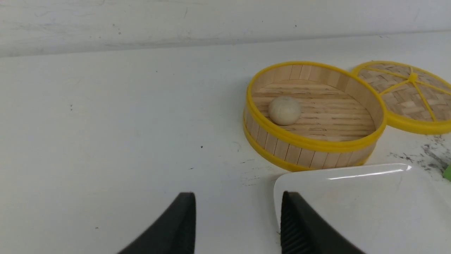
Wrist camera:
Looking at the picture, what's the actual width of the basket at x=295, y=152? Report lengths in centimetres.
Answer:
22.3
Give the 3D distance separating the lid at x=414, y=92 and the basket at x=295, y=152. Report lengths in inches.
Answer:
12.3
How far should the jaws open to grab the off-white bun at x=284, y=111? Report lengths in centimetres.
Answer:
5.2
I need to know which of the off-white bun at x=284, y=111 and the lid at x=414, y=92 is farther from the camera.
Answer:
lid
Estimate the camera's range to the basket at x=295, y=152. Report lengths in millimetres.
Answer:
461
